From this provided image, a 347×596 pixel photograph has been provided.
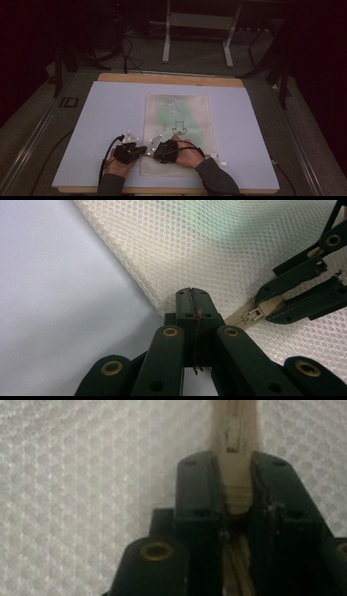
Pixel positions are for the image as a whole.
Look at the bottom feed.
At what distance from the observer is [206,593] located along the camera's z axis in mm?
75

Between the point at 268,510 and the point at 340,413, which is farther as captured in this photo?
the point at 340,413

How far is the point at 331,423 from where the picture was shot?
0.393 feet

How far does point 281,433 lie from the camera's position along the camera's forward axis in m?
0.12

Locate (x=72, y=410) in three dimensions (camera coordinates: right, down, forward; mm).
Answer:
(-28, -25, 114)

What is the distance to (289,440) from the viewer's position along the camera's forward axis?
0.389 ft

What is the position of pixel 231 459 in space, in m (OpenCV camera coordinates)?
(0.014, -0.009, 0.098)

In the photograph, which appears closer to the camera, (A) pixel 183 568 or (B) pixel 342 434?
(A) pixel 183 568

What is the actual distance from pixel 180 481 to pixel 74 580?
0.147 feet

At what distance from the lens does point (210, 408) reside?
0.11 m

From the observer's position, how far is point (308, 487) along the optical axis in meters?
0.12

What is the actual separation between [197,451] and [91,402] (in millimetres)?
34

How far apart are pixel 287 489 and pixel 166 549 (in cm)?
2.7

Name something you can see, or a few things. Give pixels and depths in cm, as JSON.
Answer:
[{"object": "small slider", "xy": [231, 440], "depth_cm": 10.1}]

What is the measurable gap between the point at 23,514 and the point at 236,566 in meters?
0.06

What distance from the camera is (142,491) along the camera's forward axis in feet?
0.38

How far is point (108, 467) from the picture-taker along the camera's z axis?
11.4cm
